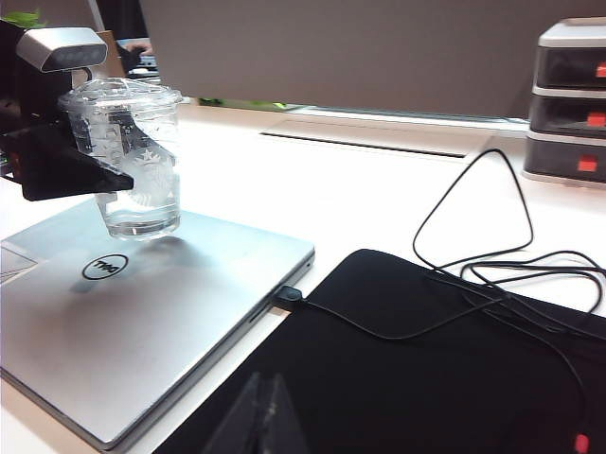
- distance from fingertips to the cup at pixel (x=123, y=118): 299mm.
